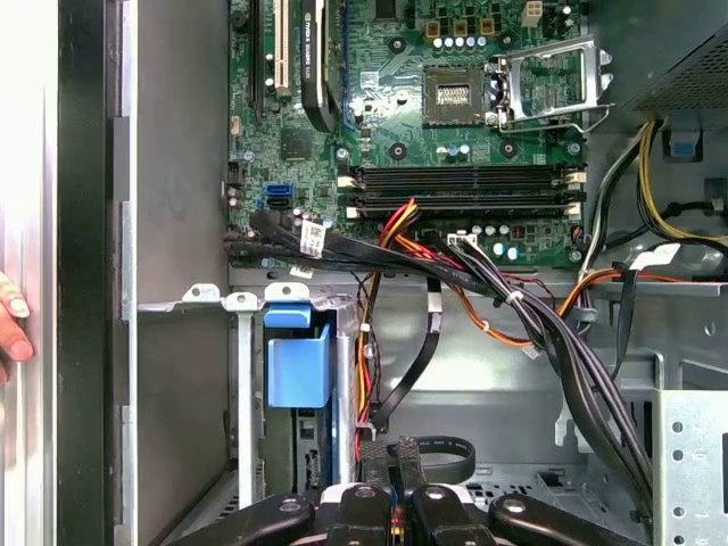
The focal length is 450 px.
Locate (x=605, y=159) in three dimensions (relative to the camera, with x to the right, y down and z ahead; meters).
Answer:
(0.168, -0.081, 0.309)

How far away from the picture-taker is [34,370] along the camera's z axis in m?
0.349

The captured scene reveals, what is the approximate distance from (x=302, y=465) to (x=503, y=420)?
0.193 metres

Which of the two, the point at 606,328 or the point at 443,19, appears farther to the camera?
the point at 443,19

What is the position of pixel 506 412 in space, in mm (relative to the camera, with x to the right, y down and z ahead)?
(104, 96, 321)

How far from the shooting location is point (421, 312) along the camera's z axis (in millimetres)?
326

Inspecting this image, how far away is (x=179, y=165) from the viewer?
246mm

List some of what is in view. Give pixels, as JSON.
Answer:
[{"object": "black flat wire", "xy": [448, 451]}]

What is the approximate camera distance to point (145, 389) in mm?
208

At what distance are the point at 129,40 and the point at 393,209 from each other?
0.549 ft

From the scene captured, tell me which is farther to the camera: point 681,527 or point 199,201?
point 199,201

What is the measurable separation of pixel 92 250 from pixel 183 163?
104mm

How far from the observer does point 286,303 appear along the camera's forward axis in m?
0.175

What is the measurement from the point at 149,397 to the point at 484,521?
0.168m

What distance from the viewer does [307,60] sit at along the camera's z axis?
0.245 m

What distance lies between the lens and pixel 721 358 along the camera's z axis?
17.5cm

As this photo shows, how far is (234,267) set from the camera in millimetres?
321

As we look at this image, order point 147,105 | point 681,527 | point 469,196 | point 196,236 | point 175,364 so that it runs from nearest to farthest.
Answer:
point 681,527, point 147,105, point 175,364, point 196,236, point 469,196
